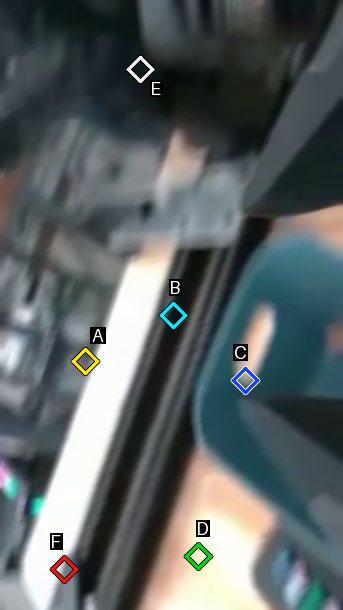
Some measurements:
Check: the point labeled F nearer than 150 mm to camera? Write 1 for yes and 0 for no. 0
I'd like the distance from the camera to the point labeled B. Roughly 366 mm
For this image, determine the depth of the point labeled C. Roughly 240 mm
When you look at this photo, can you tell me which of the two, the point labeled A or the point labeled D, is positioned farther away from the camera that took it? The point labeled A
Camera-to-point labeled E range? Roughly 282 mm
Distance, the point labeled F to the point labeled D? Roughly 137 mm
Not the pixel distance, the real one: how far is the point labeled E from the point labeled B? Roughly 158 mm
